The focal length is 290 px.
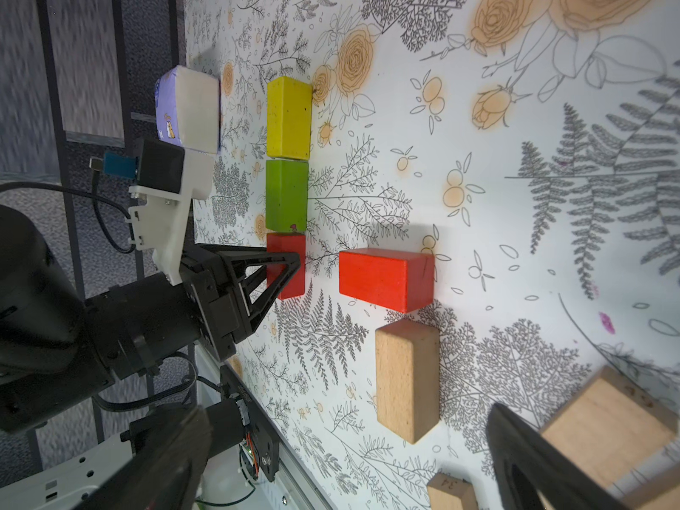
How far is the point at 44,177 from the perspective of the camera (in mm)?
464

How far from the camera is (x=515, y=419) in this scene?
83 mm

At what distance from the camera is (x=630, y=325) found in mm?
113

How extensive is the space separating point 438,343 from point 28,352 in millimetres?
219

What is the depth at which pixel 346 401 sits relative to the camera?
0.256m

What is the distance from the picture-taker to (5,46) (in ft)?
1.356

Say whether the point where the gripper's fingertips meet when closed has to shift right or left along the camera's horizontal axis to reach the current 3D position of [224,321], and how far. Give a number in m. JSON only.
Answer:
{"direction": "left", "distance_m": 0.082}

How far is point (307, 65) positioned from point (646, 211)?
0.253 m

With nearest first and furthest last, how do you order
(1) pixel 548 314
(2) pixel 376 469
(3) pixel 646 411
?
(3) pixel 646 411, (1) pixel 548 314, (2) pixel 376 469

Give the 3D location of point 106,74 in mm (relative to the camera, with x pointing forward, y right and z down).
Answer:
(488, -394, -284)

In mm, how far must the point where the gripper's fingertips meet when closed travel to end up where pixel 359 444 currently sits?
185

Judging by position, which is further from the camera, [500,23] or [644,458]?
[500,23]

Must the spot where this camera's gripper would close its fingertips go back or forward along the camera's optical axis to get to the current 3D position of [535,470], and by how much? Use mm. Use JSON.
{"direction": "back", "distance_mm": 25}

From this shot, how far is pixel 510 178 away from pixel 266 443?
40.7cm

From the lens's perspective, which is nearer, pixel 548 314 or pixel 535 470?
pixel 535 470

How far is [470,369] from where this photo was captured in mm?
166

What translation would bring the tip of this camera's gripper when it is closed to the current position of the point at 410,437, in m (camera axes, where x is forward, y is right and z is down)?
(0.072, 0.040, 0.049)

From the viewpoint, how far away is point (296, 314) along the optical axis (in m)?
0.309

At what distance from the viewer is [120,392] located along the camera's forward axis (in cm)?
59.9

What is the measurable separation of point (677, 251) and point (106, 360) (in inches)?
11.19

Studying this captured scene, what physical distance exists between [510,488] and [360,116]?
0.689 ft

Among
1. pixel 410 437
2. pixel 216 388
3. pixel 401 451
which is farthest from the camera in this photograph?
pixel 216 388

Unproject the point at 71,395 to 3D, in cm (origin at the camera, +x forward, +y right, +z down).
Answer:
(17.0, -15.9, 7.8)

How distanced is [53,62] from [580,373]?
0.713 m

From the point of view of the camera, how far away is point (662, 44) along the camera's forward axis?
0.101 m

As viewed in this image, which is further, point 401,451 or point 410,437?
point 401,451

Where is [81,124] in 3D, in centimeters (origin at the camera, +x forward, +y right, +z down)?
(47.9, -42.7, -20.2)
